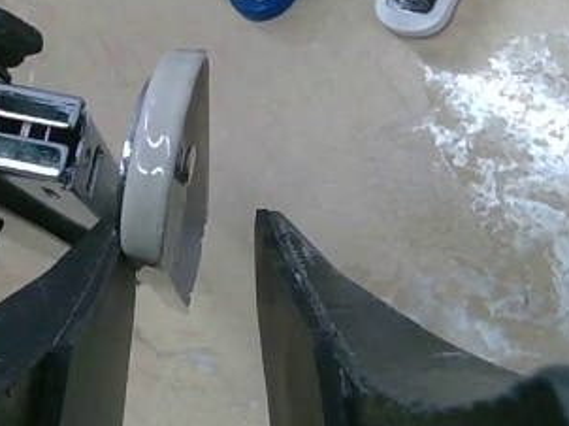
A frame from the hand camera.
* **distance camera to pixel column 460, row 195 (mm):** 270
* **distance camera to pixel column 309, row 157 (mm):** 303
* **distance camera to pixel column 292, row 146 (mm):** 308
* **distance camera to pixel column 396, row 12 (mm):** 285
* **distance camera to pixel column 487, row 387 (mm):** 41
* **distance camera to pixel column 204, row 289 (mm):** 316
